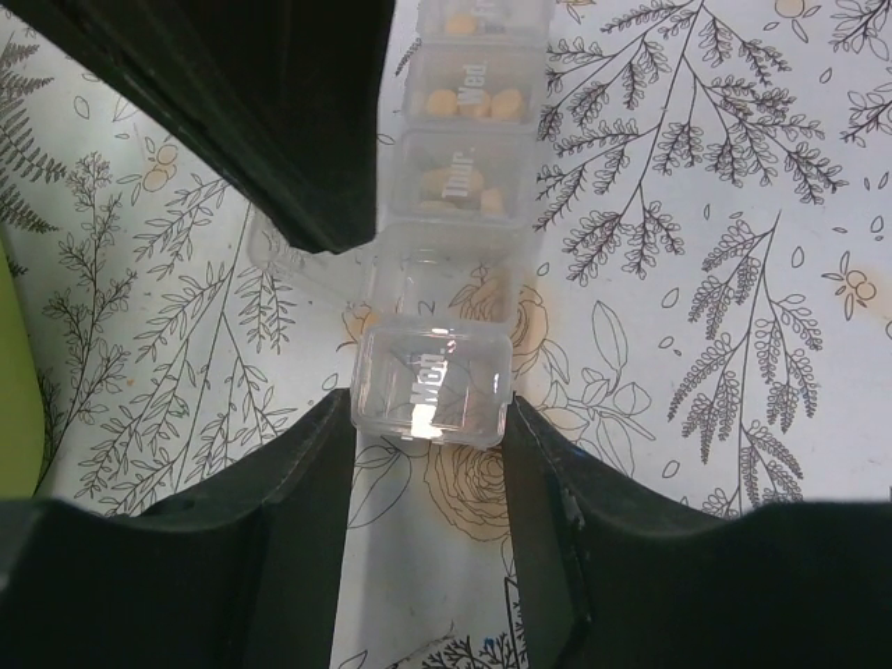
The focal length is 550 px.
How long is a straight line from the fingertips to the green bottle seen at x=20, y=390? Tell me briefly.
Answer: Measured from the fingertips, the green bottle seen at x=20, y=390 is 4.7in away.
